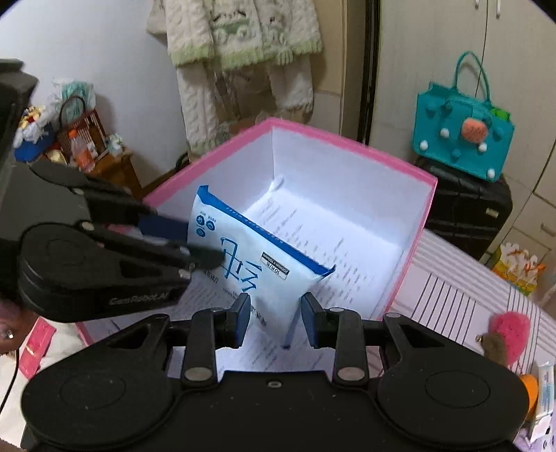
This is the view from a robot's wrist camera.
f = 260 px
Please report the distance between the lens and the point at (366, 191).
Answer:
26.9 centimeters or so.
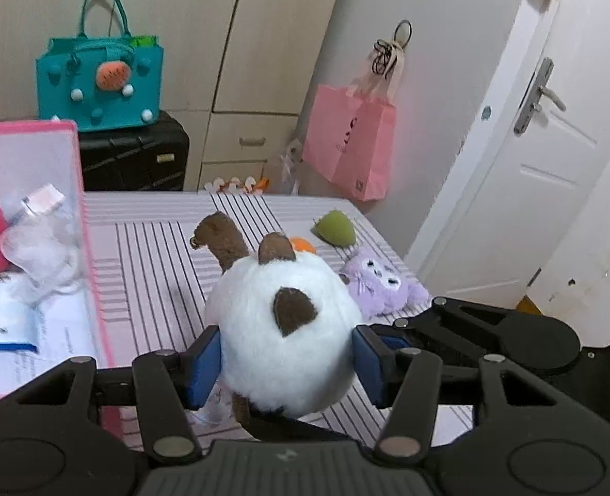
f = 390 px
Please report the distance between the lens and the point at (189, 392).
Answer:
9.9 centimeters or so.
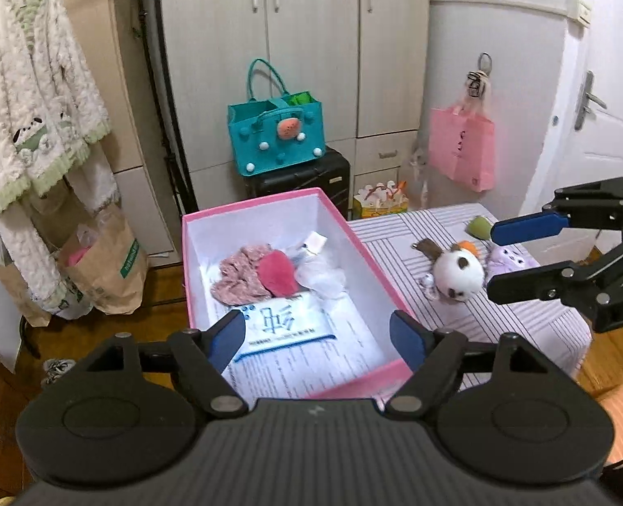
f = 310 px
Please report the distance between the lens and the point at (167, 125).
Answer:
101.6 centimeters or so.
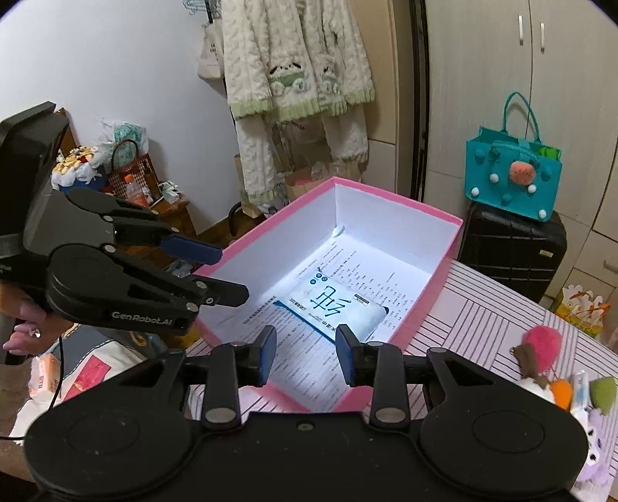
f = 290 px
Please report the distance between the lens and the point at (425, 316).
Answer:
33.8 centimeters or so.
